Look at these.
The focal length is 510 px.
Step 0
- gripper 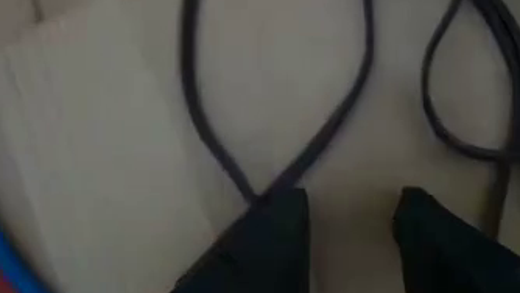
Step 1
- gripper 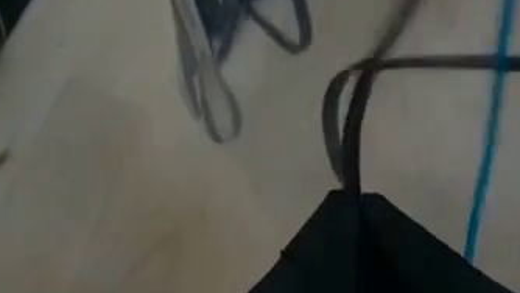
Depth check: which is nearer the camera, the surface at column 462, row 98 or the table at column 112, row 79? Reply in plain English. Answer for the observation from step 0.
Measured from the camera, the closer of the surface at column 462, row 98 and the table at column 112, row 79 is the surface at column 462, row 98.

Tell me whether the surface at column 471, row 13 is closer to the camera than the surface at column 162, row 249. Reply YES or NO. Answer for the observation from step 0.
YES

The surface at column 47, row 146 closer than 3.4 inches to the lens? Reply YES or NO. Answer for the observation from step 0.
NO

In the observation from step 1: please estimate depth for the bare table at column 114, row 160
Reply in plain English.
The bare table at column 114, row 160 is at a depth of 9.8 inches.

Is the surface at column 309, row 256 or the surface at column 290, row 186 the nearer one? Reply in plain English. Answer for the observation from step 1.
Of the surface at column 309, row 256 and the surface at column 290, row 186, the camera is closer to the surface at column 309, row 256.

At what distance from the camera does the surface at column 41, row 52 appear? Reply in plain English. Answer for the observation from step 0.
The surface at column 41, row 52 is at a depth of 5.0 inches.

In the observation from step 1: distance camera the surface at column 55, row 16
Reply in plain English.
The surface at column 55, row 16 sits 10.2 inches from the camera.

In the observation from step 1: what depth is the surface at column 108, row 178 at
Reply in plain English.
The image puts the surface at column 108, row 178 at a depth of 9.7 inches.

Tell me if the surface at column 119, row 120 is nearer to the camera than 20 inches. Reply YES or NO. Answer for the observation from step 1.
YES

